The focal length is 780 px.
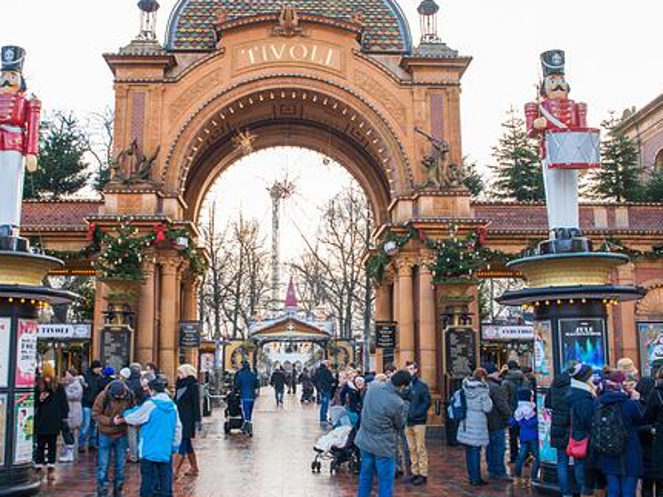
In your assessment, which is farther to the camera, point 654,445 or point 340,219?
point 340,219

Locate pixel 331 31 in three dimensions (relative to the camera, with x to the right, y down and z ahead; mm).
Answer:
(-4, -6757, 24138)

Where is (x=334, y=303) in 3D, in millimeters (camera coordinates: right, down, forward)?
(171, 3359, 47575)

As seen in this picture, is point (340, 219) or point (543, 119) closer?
point (543, 119)

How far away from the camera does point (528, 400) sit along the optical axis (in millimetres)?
11939

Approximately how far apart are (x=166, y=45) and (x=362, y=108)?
22.9ft

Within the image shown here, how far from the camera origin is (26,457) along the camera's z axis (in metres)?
10.8

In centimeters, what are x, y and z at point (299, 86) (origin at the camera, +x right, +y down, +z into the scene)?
(-101, -502, 2409)

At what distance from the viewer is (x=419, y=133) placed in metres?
23.9

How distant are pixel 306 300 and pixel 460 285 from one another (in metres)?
35.4

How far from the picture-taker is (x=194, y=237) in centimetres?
2583

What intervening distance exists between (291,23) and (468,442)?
51.9 ft

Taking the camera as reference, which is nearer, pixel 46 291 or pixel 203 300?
pixel 46 291

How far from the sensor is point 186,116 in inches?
937

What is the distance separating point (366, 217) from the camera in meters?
41.0

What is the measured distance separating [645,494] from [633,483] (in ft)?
2.84

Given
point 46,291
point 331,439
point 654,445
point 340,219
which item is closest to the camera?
point 654,445

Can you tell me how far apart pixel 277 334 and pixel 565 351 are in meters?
23.3

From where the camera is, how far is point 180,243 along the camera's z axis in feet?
75.5

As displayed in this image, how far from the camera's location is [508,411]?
12.1m

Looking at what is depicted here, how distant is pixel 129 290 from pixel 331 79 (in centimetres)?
893

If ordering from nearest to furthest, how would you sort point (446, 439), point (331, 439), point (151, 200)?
1. point (331, 439)
2. point (446, 439)
3. point (151, 200)

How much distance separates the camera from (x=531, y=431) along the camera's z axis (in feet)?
38.6
